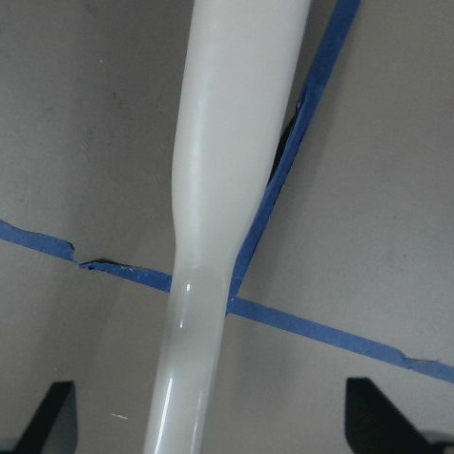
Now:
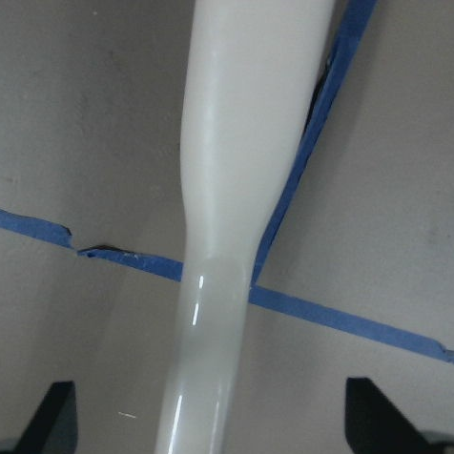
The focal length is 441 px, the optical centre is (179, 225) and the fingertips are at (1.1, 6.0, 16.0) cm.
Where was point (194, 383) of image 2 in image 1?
[180, 380]
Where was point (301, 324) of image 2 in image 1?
[277, 333]
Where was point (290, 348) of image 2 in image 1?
[267, 355]
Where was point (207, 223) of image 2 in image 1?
[193, 236]
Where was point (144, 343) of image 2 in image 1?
[136, 349]
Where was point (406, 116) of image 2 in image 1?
[365, 152]
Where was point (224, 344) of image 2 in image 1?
[207, 344]
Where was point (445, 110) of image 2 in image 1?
[398, 147]
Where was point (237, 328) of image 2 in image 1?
[218, 330]
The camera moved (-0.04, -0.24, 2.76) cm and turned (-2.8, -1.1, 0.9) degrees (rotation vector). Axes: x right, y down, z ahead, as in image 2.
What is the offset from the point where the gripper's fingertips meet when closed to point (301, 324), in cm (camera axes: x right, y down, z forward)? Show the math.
Match in image 1: (277, 333)
Lens distortion: small
Corrected for the turn = (277, 333) rotated by (2.8, 1.1, -0.9) degrees = (286, 309)
Parallax in x = 286 - 301 = -15 px
Pixels from centre = 286 - 179 = 107 px
Depth = (focal length * move right - pixels from centre * move ahead) / parallax = (441 * (-0.04) - 107 * 2.76) / (-15) = (-17.64 - 295.32) / (-15) = -312.96 / (-15) = 20.9 cm
Right of the camera = (x - centre x) * depth / focal length = (301 - 179) * 20.9 / 441 = 5.8 cm
Down from the camera = (y - centre y) * depth / focal length = (324 - 225) * 20.9 / 441 = 4.7 cm
From the fingertips = (right, down, depth) - fingertips = (5.8, 4.7, 20.9) - (1.1, 6.0, 16.0) = (4.7, -1.3, 4.9) cm
Would the fingertips close on that exact spot? no
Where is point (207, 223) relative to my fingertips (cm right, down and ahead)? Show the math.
Match in image 1: (193, 236)
Lens distortion: small
Corrected for the turn = (193, 236) rotated by (2.8, 1.1, -0.9) degrees = (201, 214)
Parallax in y = 214 - 223 = -9 px, too small to triangulate
Depth by eye: about 14.3 cm
Right of the camera = (x - centre x) * depth / focal length = (207 - 179) * 14.3 / 441 = 0.9 cm
Down from the camera = (y - centre y) * depth / focal length = (223 - 225) * 14.3 / 441 = -0.1 cm
From the fingertips = (right, down, depth) - fingertips = (0.9, -0.1, 14.3) - (1.1, 6.0, 16.0) = (-0.2, -6.1, -1.7) cm
Would the fingertips close on that exact spot? no
